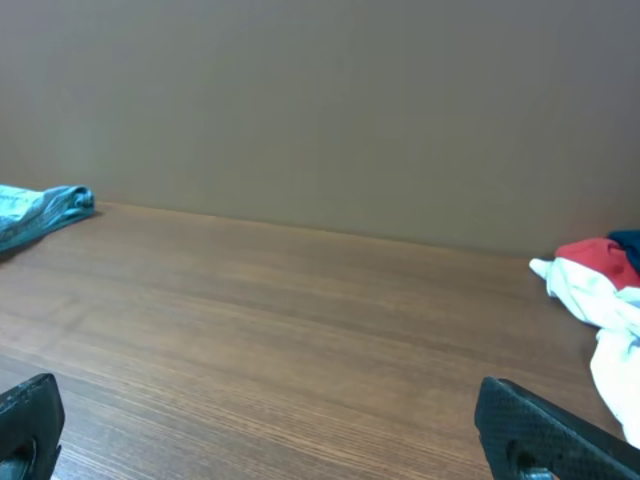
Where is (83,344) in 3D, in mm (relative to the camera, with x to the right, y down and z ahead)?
(-230, 102, 399)

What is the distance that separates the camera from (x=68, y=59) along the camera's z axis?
2.172 ft

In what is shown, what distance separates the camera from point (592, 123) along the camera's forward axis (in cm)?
51.4

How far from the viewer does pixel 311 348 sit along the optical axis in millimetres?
412

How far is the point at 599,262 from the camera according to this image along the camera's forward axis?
1.730ft

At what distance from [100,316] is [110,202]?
383mm

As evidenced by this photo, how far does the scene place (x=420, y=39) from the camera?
52.0cm

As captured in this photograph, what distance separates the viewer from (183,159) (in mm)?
683

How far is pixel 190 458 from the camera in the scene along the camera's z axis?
0.30m

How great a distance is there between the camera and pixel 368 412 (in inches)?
13.54

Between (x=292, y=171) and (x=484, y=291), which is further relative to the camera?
(x=292, y=171)

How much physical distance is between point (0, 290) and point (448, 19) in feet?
2.01

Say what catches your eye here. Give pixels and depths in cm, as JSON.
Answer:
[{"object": "plain brown wall", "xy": [283, 108], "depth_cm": 60.1}]

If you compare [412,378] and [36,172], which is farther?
[36,172]

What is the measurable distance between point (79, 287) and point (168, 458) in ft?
0.94

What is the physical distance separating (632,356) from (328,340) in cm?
25.3

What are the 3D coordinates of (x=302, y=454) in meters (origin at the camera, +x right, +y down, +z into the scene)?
(-0.013, 0.152, 0.306)

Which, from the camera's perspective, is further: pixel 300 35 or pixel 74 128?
pixel 74 128
